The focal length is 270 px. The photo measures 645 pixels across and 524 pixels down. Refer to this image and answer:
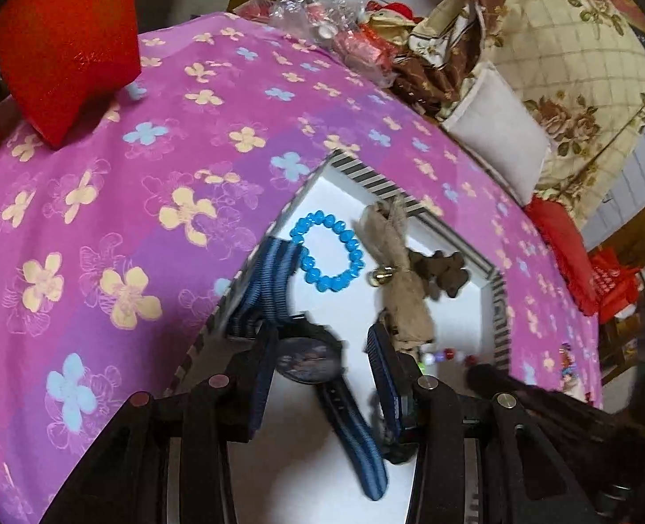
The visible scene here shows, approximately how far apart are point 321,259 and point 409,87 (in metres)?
0.700

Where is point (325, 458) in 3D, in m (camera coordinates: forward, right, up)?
(0.130, 0.002, -0.115)

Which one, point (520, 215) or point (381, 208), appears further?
point (520, 215)

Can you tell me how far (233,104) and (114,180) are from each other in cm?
16.9

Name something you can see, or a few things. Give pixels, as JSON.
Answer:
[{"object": "round-faced watch", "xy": [311, 360]}]

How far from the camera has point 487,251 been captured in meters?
0.343

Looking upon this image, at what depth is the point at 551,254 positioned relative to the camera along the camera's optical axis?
1.781ft

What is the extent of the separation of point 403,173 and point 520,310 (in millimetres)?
260

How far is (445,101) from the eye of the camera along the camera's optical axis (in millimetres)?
645

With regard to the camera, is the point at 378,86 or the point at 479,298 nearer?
the point at 479,298

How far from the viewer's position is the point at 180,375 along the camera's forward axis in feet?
0.322

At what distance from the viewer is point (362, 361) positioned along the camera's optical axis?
0.173 meters

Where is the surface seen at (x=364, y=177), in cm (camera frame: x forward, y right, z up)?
(23.7, 3.8, 7.7)

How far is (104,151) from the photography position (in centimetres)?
15.8

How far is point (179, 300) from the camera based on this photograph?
0.475 feet

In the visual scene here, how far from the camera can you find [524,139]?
66.8 cm

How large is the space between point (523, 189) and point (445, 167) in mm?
524

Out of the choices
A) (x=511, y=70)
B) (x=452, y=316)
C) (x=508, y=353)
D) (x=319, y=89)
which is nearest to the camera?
(x=508, y=353)
